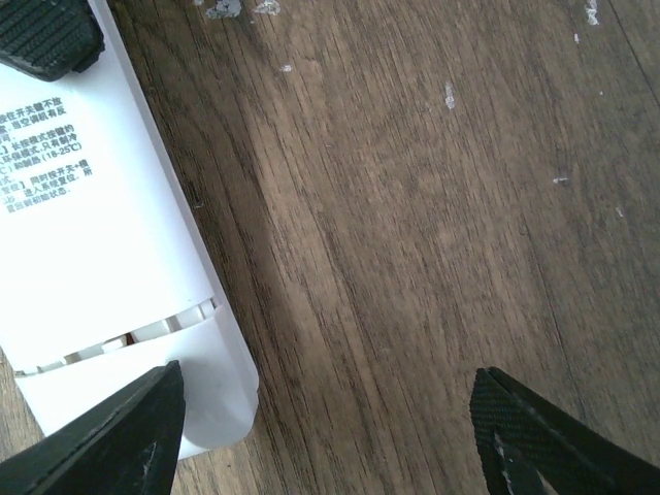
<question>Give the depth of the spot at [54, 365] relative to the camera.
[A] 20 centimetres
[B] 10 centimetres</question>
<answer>[B]</answer>
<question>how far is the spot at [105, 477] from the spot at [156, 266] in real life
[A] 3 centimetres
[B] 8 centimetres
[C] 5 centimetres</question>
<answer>[C]</answer>
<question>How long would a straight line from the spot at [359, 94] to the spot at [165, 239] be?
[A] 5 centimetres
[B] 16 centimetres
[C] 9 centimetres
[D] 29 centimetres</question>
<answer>[C]</answer>
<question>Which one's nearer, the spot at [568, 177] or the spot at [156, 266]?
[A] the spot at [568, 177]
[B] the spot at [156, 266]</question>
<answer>[B]</answer>
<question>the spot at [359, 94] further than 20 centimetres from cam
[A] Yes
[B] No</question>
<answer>[B]</answer>
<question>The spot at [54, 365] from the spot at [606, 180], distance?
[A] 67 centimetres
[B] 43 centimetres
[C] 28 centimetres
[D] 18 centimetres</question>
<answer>[D]</answer>
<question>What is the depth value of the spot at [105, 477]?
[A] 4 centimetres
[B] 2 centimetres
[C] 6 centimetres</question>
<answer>[C]</answer>
